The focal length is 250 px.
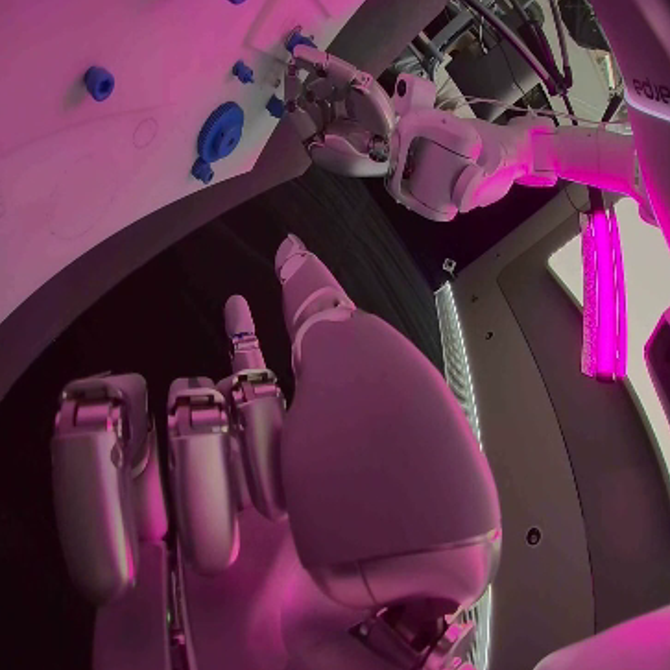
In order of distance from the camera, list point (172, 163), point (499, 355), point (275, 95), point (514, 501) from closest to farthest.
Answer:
1. point (172, 163)
2. point (275, 95)
3. point (514, 501)
4. point (499, 355)

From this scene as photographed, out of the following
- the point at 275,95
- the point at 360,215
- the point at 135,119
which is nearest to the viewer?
the point at 135,119

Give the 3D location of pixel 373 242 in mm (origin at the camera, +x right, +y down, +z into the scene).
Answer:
(332, -620, 2048)

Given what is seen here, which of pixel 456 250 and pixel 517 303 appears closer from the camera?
pixel 517 303

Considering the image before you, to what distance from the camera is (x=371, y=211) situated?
2.354 meters

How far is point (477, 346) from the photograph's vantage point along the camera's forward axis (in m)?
1.856

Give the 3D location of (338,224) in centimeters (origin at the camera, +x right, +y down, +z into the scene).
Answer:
(3.5, -63.1, 172.0)

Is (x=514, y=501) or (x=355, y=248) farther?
(x=355, y=248)

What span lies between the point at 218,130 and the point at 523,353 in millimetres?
1920

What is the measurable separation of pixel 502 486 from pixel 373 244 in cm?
166.7

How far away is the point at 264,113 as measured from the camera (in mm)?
281

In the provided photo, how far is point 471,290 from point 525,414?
4.255 feet

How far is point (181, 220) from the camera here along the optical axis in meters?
0.305

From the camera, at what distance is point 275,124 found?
329 mm

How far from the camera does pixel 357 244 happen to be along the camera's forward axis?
1.811 meters

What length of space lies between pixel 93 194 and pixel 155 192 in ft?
0.277

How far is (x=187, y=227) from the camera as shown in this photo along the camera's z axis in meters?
0.334

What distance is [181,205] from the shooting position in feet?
0.926

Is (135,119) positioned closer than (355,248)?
Yes

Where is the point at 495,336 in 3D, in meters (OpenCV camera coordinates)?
(1.259, -0.004, 1.748)

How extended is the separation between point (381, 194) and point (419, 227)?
19.70 inches

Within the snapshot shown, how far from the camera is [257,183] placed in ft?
1.565

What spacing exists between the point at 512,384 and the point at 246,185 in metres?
1.734
